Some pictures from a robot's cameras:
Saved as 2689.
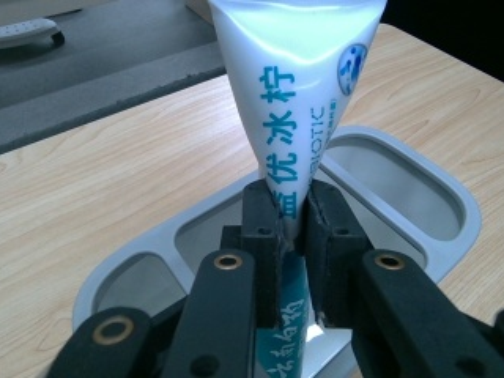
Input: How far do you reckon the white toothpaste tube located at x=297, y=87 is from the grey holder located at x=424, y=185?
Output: 10.4 centimetres
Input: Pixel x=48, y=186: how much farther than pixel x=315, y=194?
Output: 18.5 centimetres
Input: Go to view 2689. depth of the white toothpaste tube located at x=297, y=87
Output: 7.6 centimetres
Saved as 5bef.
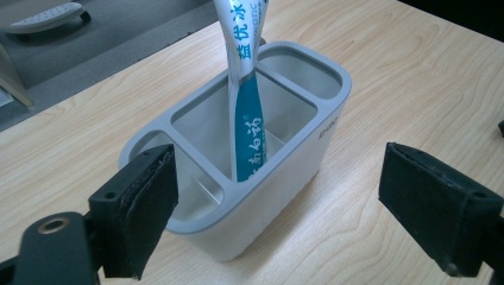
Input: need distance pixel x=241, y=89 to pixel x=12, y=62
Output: 174.0 centimetres
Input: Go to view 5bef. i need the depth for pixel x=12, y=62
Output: 132.3 centimetres
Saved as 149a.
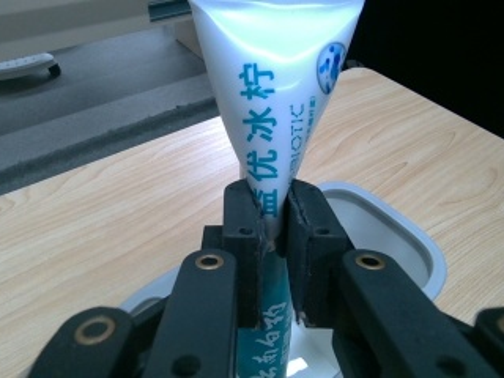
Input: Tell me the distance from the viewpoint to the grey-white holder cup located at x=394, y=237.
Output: 17.8 centimetres
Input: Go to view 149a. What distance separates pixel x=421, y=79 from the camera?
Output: 108.0 centimetres
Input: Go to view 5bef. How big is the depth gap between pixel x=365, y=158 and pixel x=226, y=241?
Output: 9.4 centimetres
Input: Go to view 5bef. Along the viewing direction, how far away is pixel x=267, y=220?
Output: 21.3 centimetres
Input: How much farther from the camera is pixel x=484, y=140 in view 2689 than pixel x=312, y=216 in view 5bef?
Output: 9.3 centimetres
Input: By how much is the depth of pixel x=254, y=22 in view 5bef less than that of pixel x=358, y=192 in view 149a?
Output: 4.8 centimetres
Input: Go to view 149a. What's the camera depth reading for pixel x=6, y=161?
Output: 115.1 centimetres
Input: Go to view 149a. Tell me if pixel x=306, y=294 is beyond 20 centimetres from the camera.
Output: nope
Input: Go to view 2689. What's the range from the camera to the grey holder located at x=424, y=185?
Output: 15.3 centimetres
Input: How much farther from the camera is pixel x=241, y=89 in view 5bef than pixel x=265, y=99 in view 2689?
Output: 7.5 centimetres
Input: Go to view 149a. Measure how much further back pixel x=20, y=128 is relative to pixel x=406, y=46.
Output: 18.2 centimetres
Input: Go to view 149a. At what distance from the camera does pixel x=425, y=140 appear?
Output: 40.5 centimetres
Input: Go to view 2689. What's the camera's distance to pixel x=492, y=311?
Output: 22.2 centimetres
